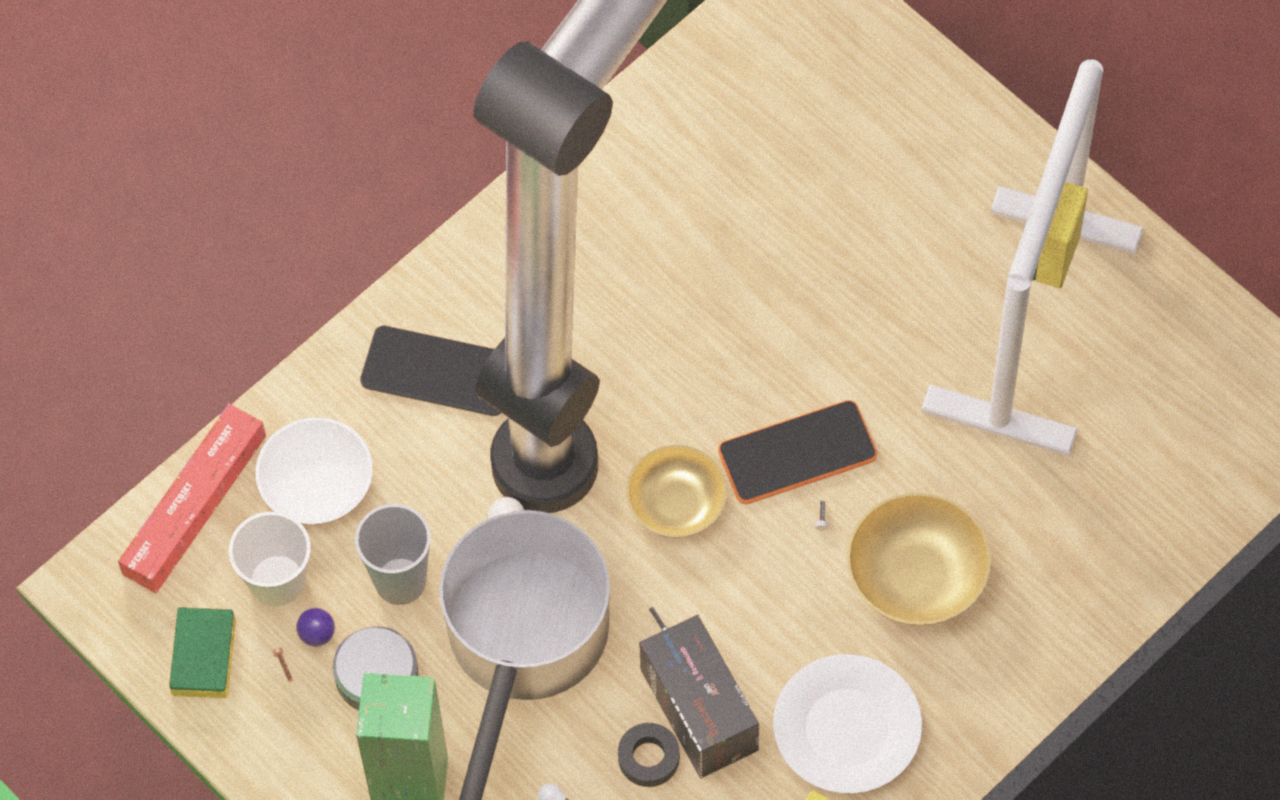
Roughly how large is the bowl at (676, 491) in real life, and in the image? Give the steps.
Real size ≈ 10.3 cm
Endpoints: (626, 491), (726, 491)
Size in the image = 726 - 626 = 100 px
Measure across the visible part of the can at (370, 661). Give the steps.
Real size ≈ 8.3 cm
Endpoints: (336, 682), (407, 641)
Size in the image = √((407 - 336)² + (682 - 641)²) = 82 px
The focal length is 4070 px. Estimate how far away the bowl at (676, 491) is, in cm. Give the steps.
Distance from the camera = focal length · real size / size in the image = 4070 · 10.3 / 100 = 419.2 cm
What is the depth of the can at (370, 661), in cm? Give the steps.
Distance from the camera = focal length · real size / size in the image = 4070 · 8.3 / 82 = 412.0 cm
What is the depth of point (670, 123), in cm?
440.1
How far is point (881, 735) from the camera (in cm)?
408.4
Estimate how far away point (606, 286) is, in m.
4.316
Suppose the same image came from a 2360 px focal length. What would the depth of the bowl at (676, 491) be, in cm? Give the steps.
Distance from the camera = focal length · real size / size in the image = 2360 · 10.3 / 100 = 243.1 cm
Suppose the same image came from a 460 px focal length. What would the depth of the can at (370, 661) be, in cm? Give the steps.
Distance from the camera = focal length · real size / size in the image = 460 · 8.3 / 82 = 46.6 cm
